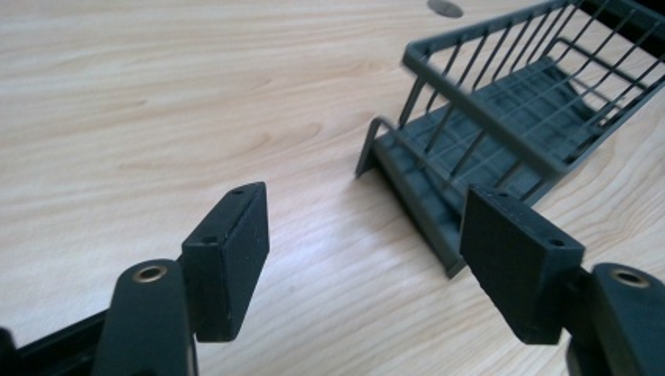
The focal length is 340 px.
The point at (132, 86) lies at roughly 258 mm from the camera.
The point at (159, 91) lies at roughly 260 mm from the camera.
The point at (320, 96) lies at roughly 291 mm from the camera.
